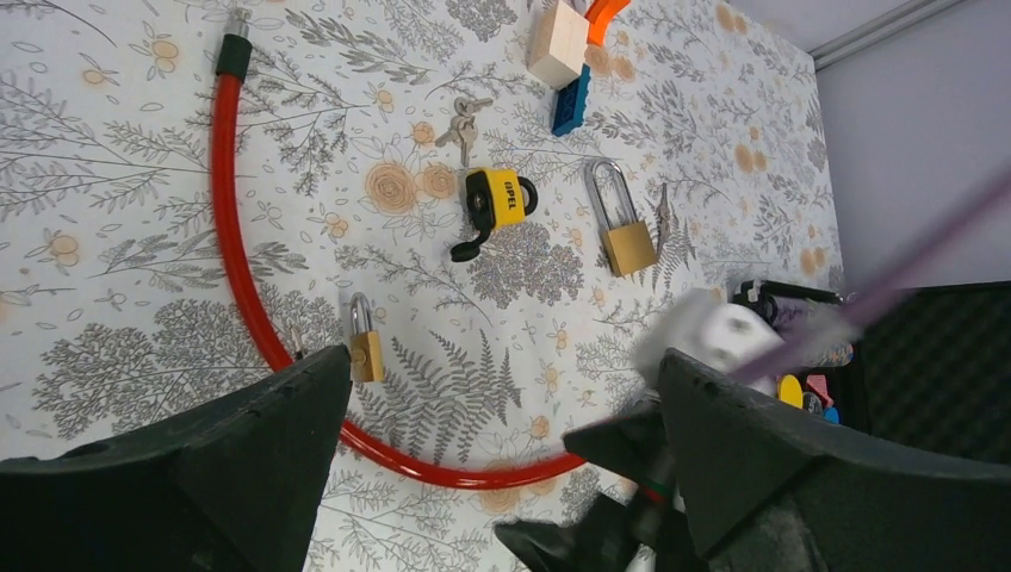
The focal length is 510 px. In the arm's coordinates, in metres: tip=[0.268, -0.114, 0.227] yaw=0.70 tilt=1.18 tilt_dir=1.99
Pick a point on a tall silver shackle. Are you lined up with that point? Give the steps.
Tall silver shackle: at (620, 227)
Where the gripper would land if lowered straight down: (312, 382)
Offset right in the image ≈ 0.281 m
Offset up in the image ≈ 0.160 m
Image right, in the arm's axes = (cos(yaw), sin(yaw)) = (cos(0.70), sin(0.70)) = (0.765, 0.644)
Image up, in the arm's axes = (-sin(yaw), cos(yaw)) = (-0.644, 0.765)
Move = offset right × image right + offset up × image up = 0.281 × (0.765, 0.644) + 0.160 × (-0.644, 0.765) = (0.112, 0.303) m
Goal = tip + move = (0.268, -0.114) + (0.112, 0.303) = (0.380, 0.189) m
Distance to move = √(0.112² + 0.303²) = 0.323 m
Lined up (within 0.02 m)? 0.323 ≥ 0.02, so no
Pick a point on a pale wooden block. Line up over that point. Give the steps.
Pale wooden block: at (558, 42)
Where the gripper would land if lowered straight down: (312, 382)
Offset right in the image ≈ 0.178 m
Offset up in the image ≈ 0.303 m
Image right, in the arm's axes = (cos(yaw), sin(yaw)) = (cos(0.70), sin(0.70)) = (0.765, 0.644)
Image up, in the arm's axes = (-sin(yaw), cos(yaw)) = (-0.644, 0.765)
Move = offset right × image right + offset up × image up = 0.178 × (0.765, 0.644) + 0.303 × (-0.644, 0.765) = (-0.059, 0.346) m
Goal = tip + move = (0.268, -0.114) + (-0.059, 0.346) = (0.209, 0.232) m
Distance to move = √((-0.059)² + 0.346²) = 0.351 m
Already lined up (within 0.02 m)? 0.351 ≥ 0.02, so no
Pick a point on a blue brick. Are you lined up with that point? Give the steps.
Blue brick: at (570, 105)
Where the gripper would land if lowered straight down: (312, 382)
Offset right in the image ≈ 0.202 m
Offset up in the image ≈ 0.255 m
Image right, in the arm's axes = (cos(yaw), sin(yaw)) = (cos(0.70), sin(0.70)) = (0.765, 0.644)
Image up, in the arm's axes = (-sin(yaw), cos(yaw)) = (-0.644, 0.765)
Move = offset right × image right + offset up × image up = 0.202 × (0.765, 0.644) + 0.255 × (-0.644, 0.765) = (-0.010, 0.325) m
Goal = tip + move = (0.268, -0.114) + (-0.010, 0.325) = (0.258, 0.211) m
Distance to move = √((-0.010)² + 0.325²) = 0.325 m
Lined up (within 0.02 m)? 0.325 ≥ 0.02, so no
